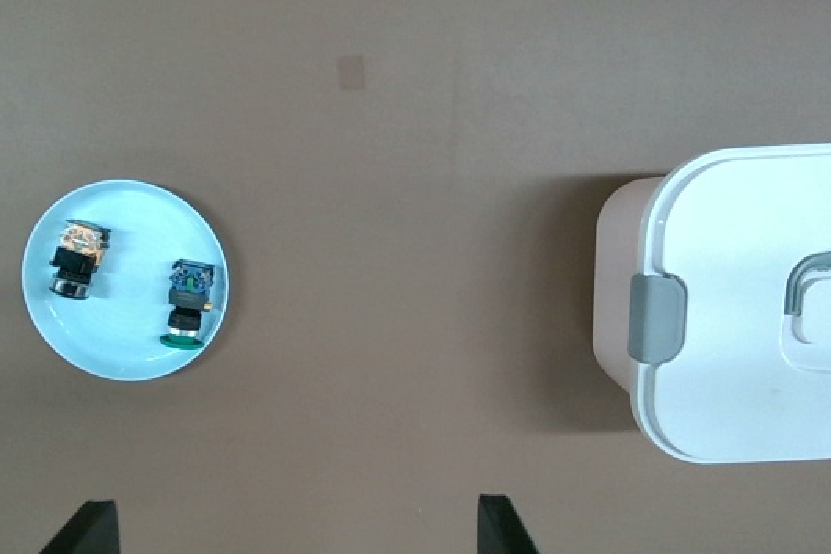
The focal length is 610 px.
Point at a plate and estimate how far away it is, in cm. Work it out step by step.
Pixel: (124, 352)
Endpoints: (21, 280), (229, 280)
Apparent size = 229 - 21 = 208 px
Physical size ≈ 18.7 cm
Distance = focal length * physical size / apparent size = 610 * 18.7 / 208 = 54.8 cm
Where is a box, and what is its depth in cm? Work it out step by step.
Pixel: (743, 303)
Endpoints: (714, 151), (714, 462)
Apparent size = 462 - 151 = 311 px
Physical size ≈ 23.0 cm
Distance = focal length * physical size / apparent size = 610 * 23.0 / 311 = 45.1 cm
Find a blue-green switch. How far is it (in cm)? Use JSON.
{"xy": [190, 303], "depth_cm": 54.0}
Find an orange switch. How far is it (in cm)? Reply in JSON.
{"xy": [77, 259], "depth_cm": 53.1}
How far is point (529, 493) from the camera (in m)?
0.618
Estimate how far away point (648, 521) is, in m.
0.629
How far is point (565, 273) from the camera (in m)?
0.583
